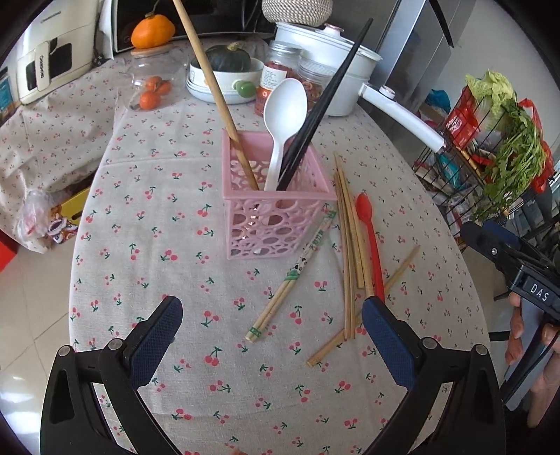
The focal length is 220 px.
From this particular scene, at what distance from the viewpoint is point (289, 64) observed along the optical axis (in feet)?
0.872

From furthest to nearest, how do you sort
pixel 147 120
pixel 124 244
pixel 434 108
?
pixel 434 108
pixel 147 120
pixel 124 244

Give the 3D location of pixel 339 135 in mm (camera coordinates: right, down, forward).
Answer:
(132, -202, 383)

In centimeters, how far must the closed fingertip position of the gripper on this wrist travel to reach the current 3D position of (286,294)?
7.9

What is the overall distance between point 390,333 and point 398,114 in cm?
43.7

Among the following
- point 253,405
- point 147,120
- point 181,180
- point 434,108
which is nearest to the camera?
point 253,405

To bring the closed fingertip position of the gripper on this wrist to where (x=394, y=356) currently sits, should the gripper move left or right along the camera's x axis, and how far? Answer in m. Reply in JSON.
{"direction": "right", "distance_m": 0.050}

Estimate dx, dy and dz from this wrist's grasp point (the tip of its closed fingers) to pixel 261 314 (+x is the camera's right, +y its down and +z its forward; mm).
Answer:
(-10, 36, 56)

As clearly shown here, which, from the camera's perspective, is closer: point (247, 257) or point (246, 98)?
point (247, 257)

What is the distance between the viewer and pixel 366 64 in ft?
0.917

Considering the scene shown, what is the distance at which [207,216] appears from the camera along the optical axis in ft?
0.760

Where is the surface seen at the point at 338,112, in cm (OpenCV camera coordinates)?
(13.9, -26.6, 39.0)

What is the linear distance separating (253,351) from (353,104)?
0.495 meters

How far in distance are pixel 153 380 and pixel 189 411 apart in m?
0.041

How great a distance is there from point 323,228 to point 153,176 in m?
0.226

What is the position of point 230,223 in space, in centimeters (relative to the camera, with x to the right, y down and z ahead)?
(-3.2, -0.9, 15.6)

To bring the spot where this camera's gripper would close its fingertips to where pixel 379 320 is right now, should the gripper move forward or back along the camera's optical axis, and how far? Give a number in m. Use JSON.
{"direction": "back", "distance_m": 0.044}

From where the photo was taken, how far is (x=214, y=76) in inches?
4.61

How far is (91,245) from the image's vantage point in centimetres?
17.8

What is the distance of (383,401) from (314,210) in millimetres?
217

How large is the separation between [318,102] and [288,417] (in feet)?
0.919

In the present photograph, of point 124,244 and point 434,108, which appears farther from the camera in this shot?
point 434,108

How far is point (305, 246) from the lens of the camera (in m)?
0.238

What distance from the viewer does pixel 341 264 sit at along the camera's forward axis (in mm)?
236

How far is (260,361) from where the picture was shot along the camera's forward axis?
16.8cm

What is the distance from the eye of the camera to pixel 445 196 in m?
0.435

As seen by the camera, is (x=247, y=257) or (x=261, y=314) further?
(x=247, y=257)
